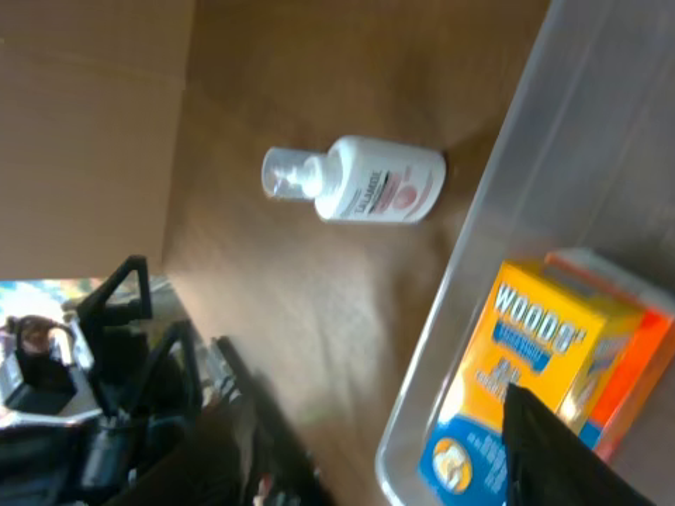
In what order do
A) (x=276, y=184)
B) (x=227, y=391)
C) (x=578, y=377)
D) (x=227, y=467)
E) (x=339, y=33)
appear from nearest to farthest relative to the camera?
1. (x=227, y=467)
2. (x=578, y=377)
3. (x=276, y=184)
4. (x=339, y=33)
5. (x=227, y=391)

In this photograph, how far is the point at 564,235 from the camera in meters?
0.257

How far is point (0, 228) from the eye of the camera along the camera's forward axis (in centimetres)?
82.3

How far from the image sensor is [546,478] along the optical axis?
0.230 ft

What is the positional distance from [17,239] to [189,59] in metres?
0.450

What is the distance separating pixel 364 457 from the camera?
442 millimetres

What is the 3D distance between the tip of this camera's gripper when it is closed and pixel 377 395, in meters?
0.347

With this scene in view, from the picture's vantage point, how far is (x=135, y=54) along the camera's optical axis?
81.0 cm

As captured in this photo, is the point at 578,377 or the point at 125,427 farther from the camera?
the point at 125,427

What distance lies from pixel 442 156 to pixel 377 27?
0.509 feet

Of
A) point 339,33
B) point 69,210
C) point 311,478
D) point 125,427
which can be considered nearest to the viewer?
point 125,427

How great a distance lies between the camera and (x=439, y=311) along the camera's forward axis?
23.6 centimetres

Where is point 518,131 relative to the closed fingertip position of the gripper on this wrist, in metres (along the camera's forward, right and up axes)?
(0.108, 0.078, 0.090)

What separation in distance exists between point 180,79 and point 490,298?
2.675 ft

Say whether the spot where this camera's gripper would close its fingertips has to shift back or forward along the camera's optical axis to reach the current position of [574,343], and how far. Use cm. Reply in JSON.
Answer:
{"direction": "forward", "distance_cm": 9.5}

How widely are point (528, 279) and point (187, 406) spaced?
0.288 metres

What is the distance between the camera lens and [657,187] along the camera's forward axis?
0.772 feet

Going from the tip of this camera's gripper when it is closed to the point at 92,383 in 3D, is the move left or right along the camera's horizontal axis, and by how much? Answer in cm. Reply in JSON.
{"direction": "left", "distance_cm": 19.9}

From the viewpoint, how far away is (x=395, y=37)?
402 mm

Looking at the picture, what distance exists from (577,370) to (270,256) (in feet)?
1.473

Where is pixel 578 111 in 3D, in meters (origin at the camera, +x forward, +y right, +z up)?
(0.218, 0.119, 0.070)

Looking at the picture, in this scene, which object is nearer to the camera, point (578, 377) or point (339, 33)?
point (578, 377)

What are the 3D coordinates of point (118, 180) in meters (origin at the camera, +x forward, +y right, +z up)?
(0.889, -0.416, 0.139)

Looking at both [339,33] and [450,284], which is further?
[339,33]

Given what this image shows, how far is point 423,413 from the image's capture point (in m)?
0.268

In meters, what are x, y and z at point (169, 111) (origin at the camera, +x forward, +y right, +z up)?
(0.879, -0.318, 0.269)
